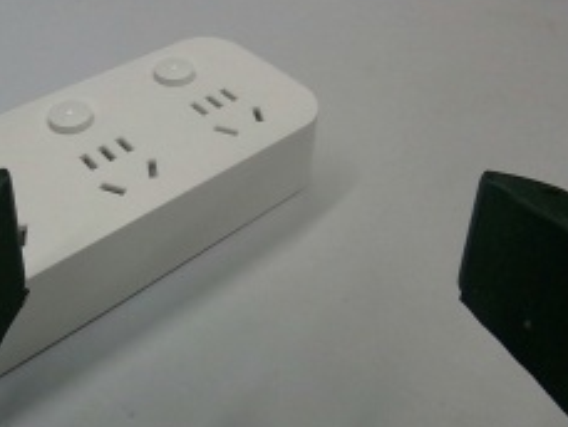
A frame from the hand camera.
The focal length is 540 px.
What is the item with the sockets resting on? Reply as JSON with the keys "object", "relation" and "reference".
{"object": "white power strip", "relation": "on", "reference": "pale flat surface"}
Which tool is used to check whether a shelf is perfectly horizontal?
A spirit level.
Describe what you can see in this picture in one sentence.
A white power strip with sockets and round buttons sits on a plain pale surface, with two dark gripper fingers at the left and right edges.
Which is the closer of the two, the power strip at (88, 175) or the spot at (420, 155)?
the power strip at (88, 175)
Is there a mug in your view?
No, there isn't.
